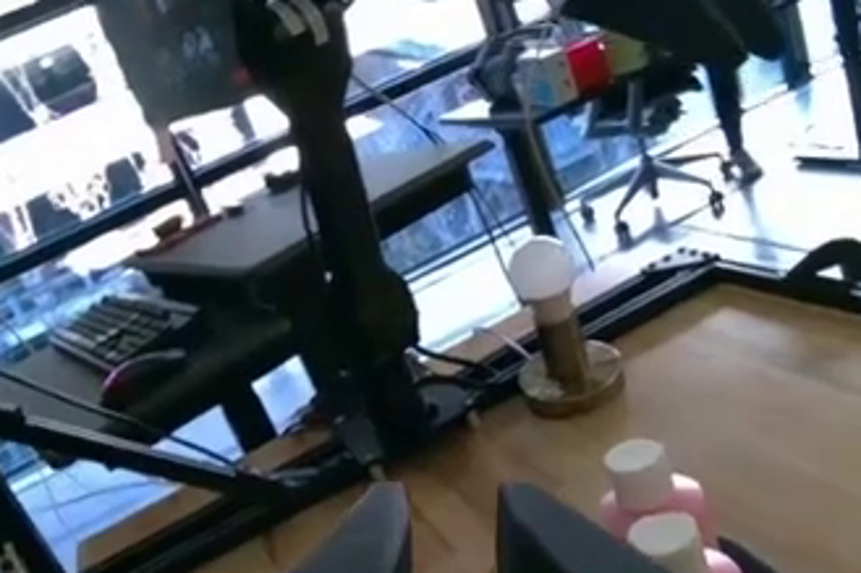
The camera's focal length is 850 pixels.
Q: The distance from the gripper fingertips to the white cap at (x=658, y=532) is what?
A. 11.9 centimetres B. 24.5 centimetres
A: B
